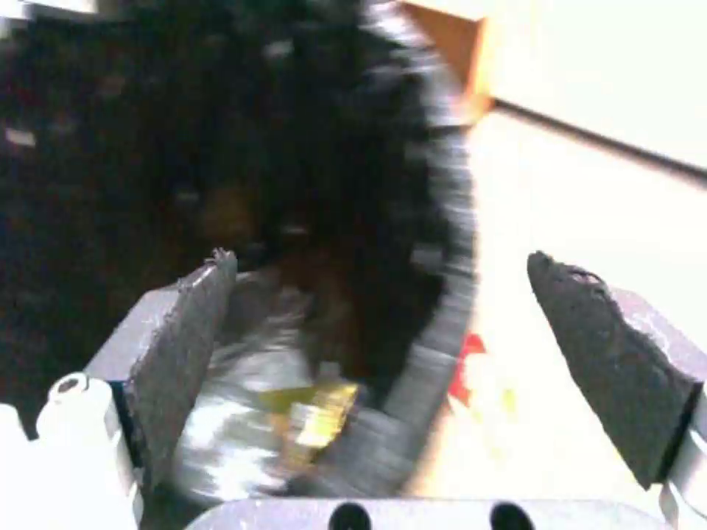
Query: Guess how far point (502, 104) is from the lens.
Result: Looking through the camera, point (502, 104) is about 134.4 centimetres away.
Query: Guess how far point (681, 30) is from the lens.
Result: Looking through the camera, point (681, 30) is about 107.9 centimetres away.
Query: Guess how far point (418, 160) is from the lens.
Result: Looking through the camera, point (418, 160) is about 20.1 centimetres away.
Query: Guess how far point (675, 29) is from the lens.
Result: Looking through the camera, point (675, 29) is about 108.6 centimetres away.
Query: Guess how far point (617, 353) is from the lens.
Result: Looking through the camera, point (617, 353) is about 8.5 centimetres away.
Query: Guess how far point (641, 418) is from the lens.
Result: Looking through the camera, point (641, 418) is about 7.9 centimetres away.
